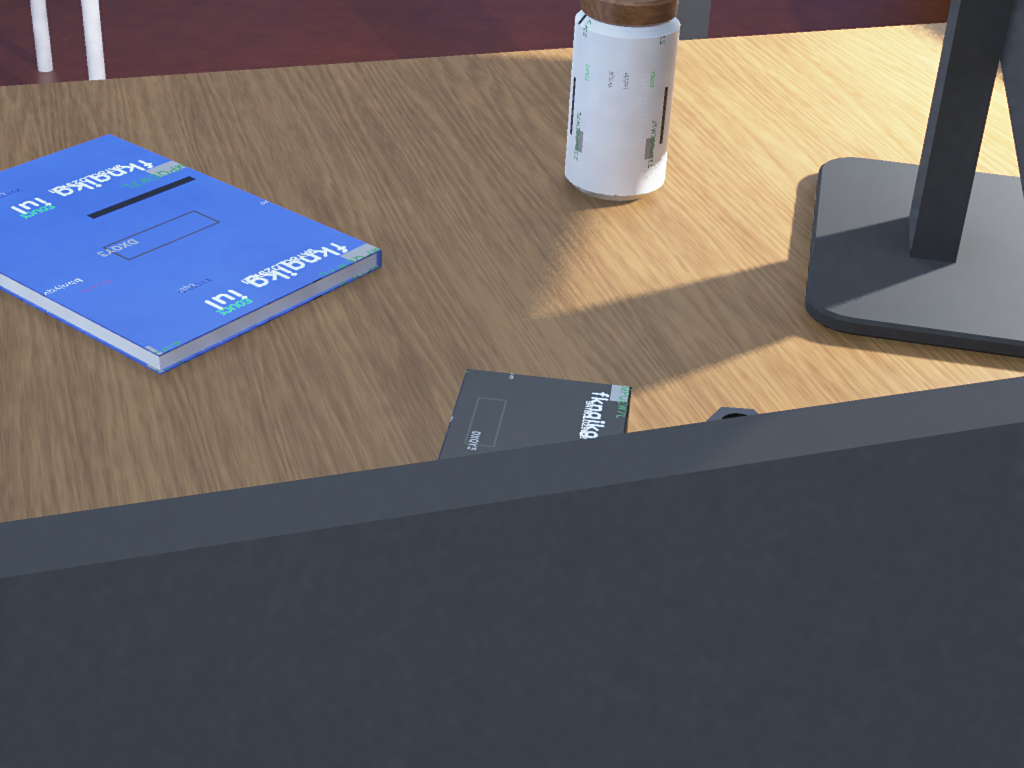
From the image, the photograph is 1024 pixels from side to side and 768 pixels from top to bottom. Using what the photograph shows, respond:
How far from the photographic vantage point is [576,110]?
0.923 meters

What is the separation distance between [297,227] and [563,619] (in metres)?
0.518

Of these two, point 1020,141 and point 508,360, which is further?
point 508,360

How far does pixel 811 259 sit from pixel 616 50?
0.162 m

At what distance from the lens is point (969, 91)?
0.819 meters

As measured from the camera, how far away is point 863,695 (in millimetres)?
439

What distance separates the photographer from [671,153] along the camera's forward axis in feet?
3.307

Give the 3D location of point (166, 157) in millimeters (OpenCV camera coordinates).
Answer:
(-213, -140, 967)

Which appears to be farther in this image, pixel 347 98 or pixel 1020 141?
pixel 347 98

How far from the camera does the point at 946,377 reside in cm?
78.1

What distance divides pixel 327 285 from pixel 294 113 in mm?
249

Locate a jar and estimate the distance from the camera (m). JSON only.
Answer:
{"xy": [621, 96], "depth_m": 0.902}

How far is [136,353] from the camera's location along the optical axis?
29.89 inches

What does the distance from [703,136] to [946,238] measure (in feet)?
0.729

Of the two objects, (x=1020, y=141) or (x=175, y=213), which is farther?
(x=175, y=213)

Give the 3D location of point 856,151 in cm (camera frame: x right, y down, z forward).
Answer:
(22.5, -15.2, 102.5)

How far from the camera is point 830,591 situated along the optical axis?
413 millimetres

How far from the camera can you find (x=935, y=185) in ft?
2.784
